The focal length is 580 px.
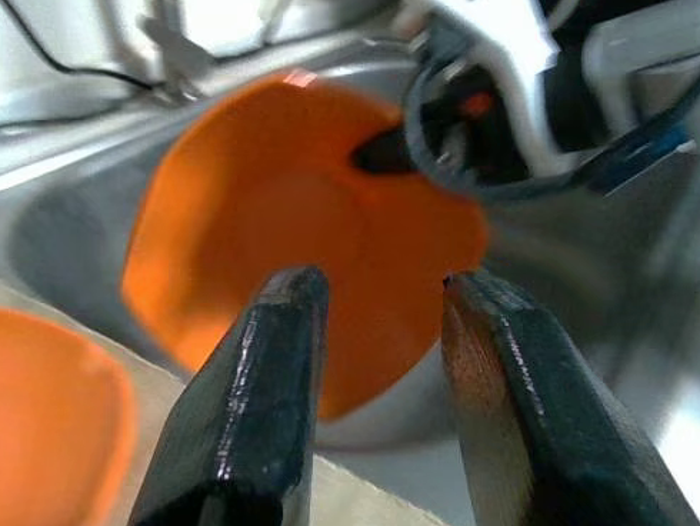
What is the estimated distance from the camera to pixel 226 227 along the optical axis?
0.34 metres

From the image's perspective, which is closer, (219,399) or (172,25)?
(219,399)

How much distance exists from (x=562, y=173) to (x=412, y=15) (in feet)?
0.32

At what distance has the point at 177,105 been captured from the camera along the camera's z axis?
49.7cm

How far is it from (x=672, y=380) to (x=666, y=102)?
112 mm

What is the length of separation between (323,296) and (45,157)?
399 millimetres

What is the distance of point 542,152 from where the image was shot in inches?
10.18

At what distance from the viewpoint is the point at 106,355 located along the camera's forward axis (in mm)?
230

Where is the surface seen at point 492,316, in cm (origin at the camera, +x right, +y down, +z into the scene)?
(1.9, 0.7, 7.7)

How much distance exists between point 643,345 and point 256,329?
222 mm

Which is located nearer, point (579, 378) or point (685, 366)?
point (579, 378)

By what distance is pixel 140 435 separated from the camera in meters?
0.20

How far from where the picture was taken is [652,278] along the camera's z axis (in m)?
0.29

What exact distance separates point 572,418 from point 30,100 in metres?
0.51

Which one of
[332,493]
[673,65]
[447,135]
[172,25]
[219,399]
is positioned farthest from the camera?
[172,25]

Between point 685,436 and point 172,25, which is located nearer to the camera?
point 685,436

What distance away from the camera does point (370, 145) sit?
31.4cm

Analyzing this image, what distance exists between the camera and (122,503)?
0.599ft

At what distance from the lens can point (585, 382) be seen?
0.221 ft

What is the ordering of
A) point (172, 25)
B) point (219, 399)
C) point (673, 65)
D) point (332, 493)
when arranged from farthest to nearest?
1. point (172, 25)
2. point (673, 65)
3. point (332, 493)
4. point (219, 399)

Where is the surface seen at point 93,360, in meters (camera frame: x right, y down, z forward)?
(-0.103, 0.039, 0.229)

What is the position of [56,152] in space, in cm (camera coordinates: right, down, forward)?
(-22.1, -8.3, 42.2)

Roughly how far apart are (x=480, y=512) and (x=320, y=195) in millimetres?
272
